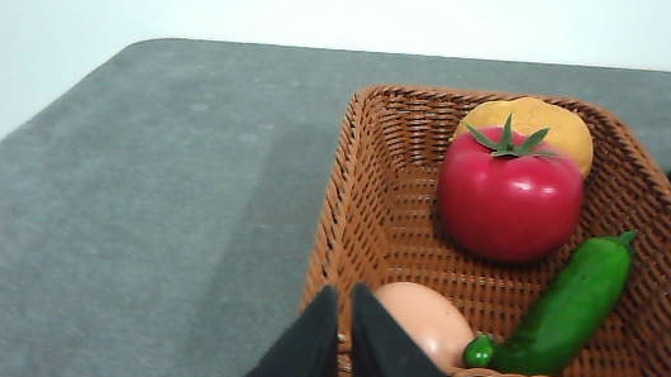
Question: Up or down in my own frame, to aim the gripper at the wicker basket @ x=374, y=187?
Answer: In the tool frame, pointing straight at the wicker basket @ x=374, y=187 requires the gripper to move down.

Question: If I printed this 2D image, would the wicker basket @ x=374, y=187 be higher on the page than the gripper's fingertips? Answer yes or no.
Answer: Yes.

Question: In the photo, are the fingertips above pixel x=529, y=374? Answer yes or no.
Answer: Yes.

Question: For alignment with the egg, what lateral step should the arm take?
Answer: 0.033m to the right to line up with the egg.

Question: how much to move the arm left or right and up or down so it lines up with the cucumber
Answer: Slide 0.104m to the right and 0.089m down.

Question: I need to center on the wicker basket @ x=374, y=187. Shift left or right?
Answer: Pretty sure it's right.

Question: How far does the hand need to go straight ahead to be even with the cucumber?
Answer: About 0.130m along the axis.

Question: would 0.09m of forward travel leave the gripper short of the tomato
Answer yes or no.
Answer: yes

